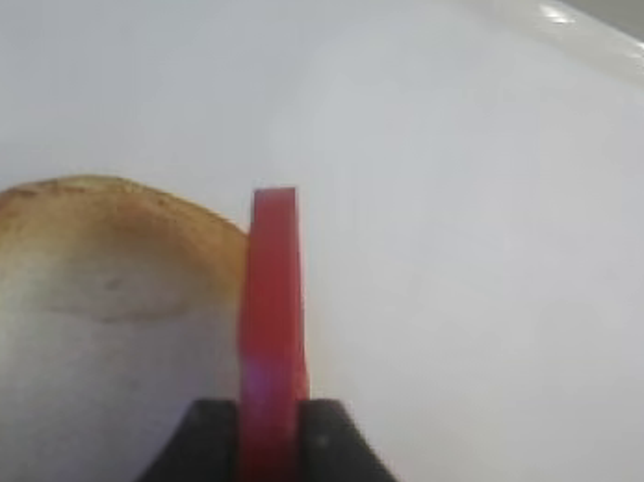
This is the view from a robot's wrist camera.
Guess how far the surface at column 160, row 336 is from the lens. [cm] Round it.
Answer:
Approximately 19 centimeters.
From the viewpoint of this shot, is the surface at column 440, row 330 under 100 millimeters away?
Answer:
No.
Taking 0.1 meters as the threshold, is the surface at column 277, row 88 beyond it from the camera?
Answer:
Yes.
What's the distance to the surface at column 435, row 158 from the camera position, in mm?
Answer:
Depth: 224 millimeters.
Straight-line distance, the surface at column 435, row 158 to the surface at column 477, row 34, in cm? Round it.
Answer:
approx 3 centimeters
